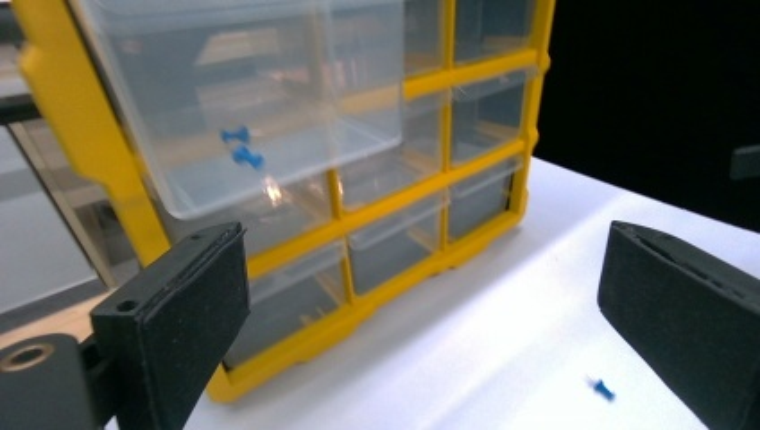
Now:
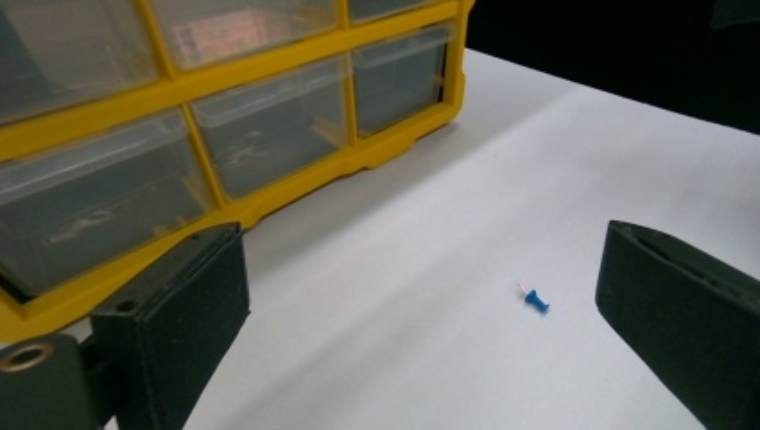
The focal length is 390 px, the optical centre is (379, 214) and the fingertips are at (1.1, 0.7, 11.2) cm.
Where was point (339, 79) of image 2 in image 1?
[439, 208]
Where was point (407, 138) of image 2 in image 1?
[483, 243]
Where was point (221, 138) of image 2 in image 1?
[361, 256]
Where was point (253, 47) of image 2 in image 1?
[389, 192]
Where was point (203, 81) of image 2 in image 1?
[357, 219]
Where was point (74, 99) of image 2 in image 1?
[283, 239]
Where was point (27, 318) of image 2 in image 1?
[233, 384]
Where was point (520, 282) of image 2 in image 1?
[588, 372]
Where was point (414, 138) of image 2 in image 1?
[487, 242]
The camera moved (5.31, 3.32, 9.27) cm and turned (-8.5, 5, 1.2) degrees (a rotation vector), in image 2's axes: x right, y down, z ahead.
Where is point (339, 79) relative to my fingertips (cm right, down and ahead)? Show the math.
In image 1: (439, 208)
Lens distortion: small
With the camera's turn undone = (439, 208) rotated by (8.5, -5, -1.2) degrees = (404, 149)
Shift in y = 149 - 79 = 70 px
Pixels from centre = 149 - 214 = -65 px
Depth = (focal length * move down - pixels from centre * move ahead) / shift = (390 * 3.32 - (-65) * 9.27) / 70 = (1294.8 - (-602.55)) / 70 = 1897.35 / 70 = 27.1 cm
Right of the camera = (x - centre x) * depth / focal length = (339 - 379) * 27.1 / 390 = -2.8 cm
Down from the camera = (y - centre y) * depth / focal length = (79 - 214) * 27.1 / 390 = -9.4 cm
From the fingertips = (right, down, depth) - fingertips = (-2.8, -9.4, 27.1) - (1.1, 0.7, 11.2) = (-3.9, -10.1, 15.9) cm
Between the fingers? no
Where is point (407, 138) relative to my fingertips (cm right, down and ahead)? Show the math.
In image 1: (483, 243)
Lens distortion: small
With the camera's turn undone = (483, 243) rotated by (8.5, -5, -1.2) degrees = (447, 183)
Shift in y = 183 - 138 = 45 px
Pixels from centre = 183 - 214 = -31 px
Depth = (focal length * move down - pixels from centre * move ahead) / shift = (390 * 3.32 - (-31) * 9.27) / 45 = (1294.8 - (-287.37)) / 45 = 1582.17 / 45 = 35.2 cm
Right of the camera = (x - centre x) * depth / focal length = (407 - 379) * 35.2 / 390 = 2.5 cm
Down from the camera = (y - centre y) * depth / focal length = (138 - 214) * 35.2 / 390 = -6.9 cm
From the fingertips = (right, down, depth) - fingertips = (2.5, -6.9, 35.2) - (1.1, 0.7, 11.2) = (1.4, -7.6, 24.0) cm
Between the fingers? no
